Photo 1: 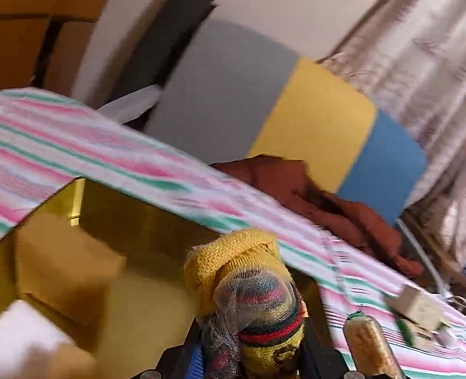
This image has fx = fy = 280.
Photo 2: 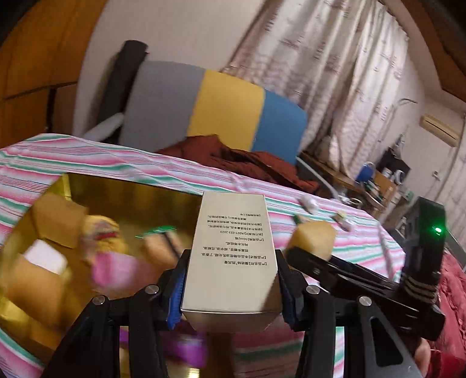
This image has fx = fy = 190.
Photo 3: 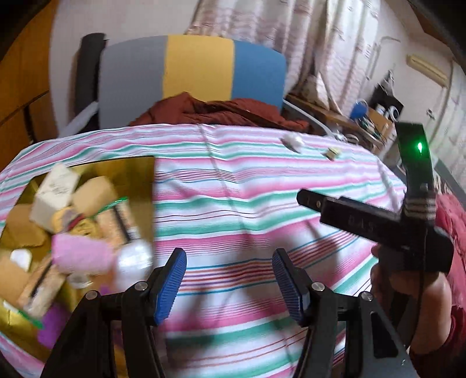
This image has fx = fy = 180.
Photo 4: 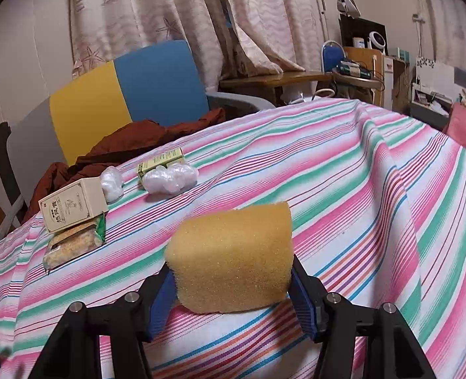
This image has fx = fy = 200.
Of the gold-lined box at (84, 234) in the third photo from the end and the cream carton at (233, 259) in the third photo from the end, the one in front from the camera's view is the cream carton.
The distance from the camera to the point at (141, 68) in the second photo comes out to 77.7 cm.
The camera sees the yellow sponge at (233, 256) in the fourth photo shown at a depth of 9.3 cm.
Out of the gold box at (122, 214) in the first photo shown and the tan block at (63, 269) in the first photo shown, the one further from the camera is the gold box.
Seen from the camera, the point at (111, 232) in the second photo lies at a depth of 17.3 cm.
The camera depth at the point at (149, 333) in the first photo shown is 19.5 cm.
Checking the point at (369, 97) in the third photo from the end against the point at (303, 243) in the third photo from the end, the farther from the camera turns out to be the point at (369, 97) in the third photo from the end.
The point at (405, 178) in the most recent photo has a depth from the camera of 18.8 cm.
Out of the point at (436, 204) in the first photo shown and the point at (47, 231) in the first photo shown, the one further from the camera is the point at (436, 204) in the first photo shown.
